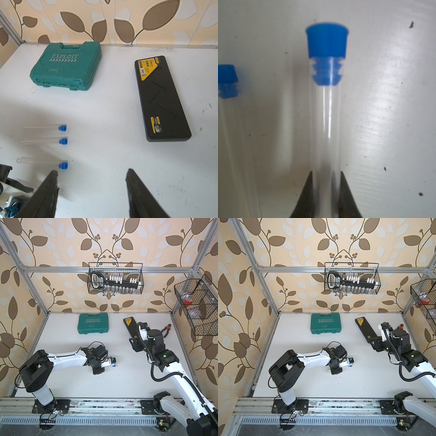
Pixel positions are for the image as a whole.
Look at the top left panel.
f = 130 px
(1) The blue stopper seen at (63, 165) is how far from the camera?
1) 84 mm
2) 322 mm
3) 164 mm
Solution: 2)
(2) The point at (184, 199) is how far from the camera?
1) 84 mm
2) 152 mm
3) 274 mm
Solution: 3)
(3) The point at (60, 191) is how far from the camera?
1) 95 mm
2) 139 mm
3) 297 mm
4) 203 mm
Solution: 3)
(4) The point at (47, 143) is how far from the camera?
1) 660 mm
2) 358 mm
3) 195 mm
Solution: 2)
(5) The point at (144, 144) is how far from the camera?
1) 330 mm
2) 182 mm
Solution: 1)
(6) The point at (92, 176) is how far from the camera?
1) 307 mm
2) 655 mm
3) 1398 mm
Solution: 1)
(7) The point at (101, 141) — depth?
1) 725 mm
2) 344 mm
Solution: 2)
